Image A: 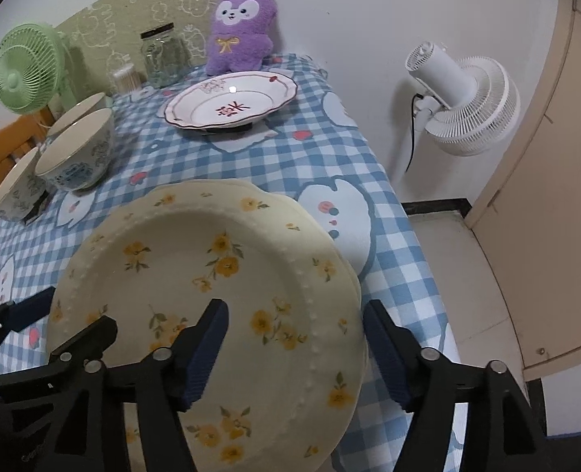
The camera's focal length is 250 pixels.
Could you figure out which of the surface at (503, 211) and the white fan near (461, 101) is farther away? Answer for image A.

surface at (503, 211)

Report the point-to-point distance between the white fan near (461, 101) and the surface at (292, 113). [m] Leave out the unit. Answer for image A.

0.407

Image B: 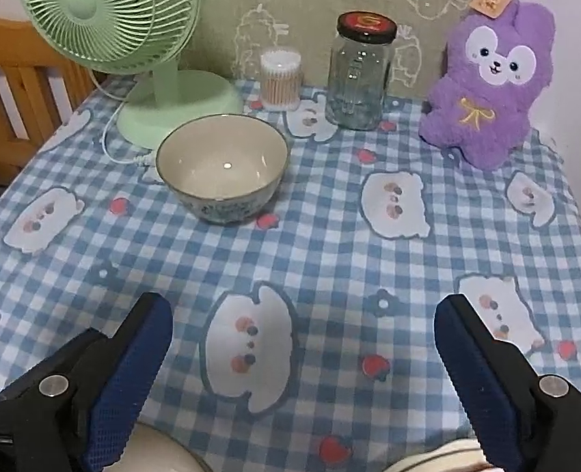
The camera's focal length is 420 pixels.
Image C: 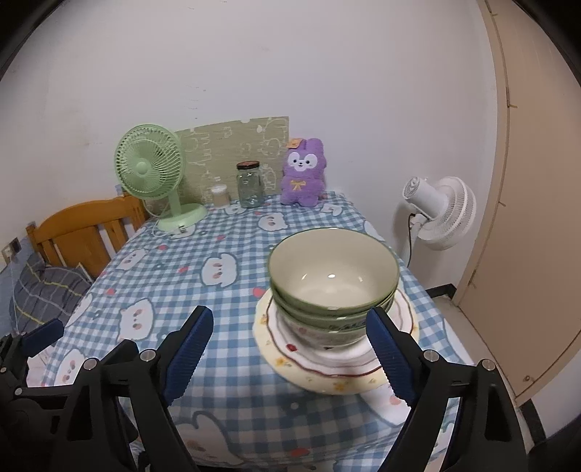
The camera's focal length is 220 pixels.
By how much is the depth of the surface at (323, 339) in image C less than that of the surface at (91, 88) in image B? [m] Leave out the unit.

0.424

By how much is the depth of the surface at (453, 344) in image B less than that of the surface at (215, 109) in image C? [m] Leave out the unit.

0.489

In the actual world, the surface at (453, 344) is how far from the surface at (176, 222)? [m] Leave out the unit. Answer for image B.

0.359

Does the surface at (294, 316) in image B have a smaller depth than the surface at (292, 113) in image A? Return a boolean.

false

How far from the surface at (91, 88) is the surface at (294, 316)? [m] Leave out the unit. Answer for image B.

0.521

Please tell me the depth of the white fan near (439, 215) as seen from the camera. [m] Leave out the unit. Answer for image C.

0.645

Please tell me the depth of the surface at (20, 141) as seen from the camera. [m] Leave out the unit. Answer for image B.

0.778

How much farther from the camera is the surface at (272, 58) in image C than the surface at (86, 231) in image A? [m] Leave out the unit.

0.314

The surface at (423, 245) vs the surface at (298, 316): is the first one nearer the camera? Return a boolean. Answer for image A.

false

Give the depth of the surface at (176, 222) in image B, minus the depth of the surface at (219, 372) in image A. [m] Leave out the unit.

0.297

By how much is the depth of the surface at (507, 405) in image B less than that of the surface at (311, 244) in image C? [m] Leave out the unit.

0.183

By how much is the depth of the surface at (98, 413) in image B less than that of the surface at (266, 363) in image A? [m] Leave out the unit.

0.052

